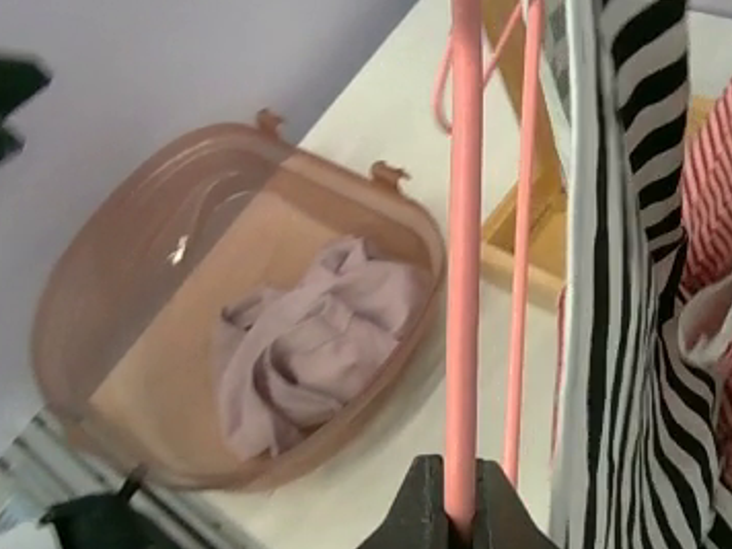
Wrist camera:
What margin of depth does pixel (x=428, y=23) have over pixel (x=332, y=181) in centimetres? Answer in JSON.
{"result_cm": 23.2}
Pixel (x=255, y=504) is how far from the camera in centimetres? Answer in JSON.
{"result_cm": 75.4}
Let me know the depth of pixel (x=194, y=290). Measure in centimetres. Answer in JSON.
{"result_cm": 94.6}
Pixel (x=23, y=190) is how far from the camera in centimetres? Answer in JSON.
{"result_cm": 85.4}
